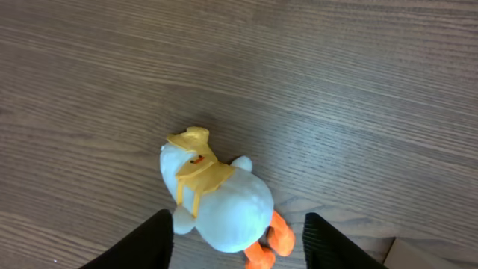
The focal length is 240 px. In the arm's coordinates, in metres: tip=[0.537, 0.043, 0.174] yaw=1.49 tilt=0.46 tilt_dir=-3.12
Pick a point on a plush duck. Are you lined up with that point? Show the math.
Plush duck: at (221, 195)
Going straight down, the gripper lands at: (245, 173)
Error right in the image ~ -0.019 m
Error up in the image ~ -0.017 m
Image right, in the arm's axes = (cos(yaw), sin(yaw)) = (cos(1.49), sin(1.49)) = (0.081, 0.997)
Image up, in the arm's axes = (-sin(yaw), cos(yaw)) = (-0.997, 0.081)
Move = error right * image right + error up * image up = -0.019 * (0.081, 0.997) + (-0.017) * (-0.997, 0.081) = (0.015, -0.020) m
Target = tip + move = (0.537, 0.043) + (0.015, -0.020) = (0.552, 0.023) m
Length of the move = sqrt(0.015**2 + (-0.020)**2) = 0.025 m
Lined up (within 0.02 m)? 0.025 >= 0.02, so no
